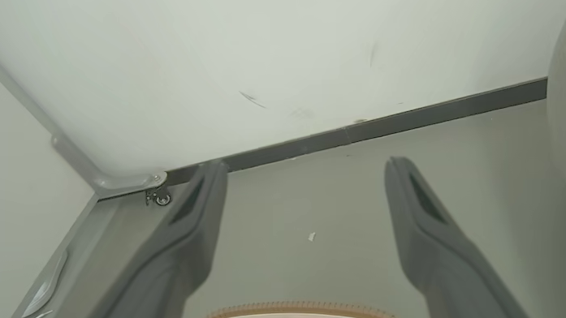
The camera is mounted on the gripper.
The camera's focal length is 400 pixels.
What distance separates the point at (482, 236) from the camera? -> ~58 cm
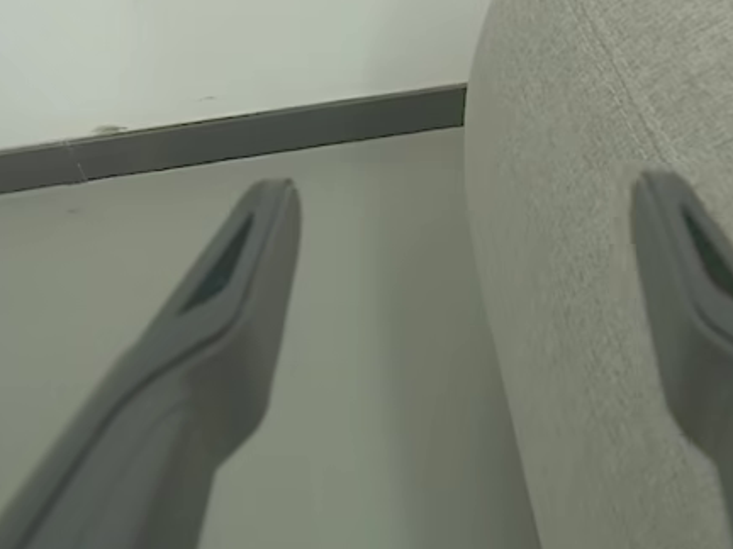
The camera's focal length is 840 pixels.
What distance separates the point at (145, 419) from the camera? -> ~8 cm
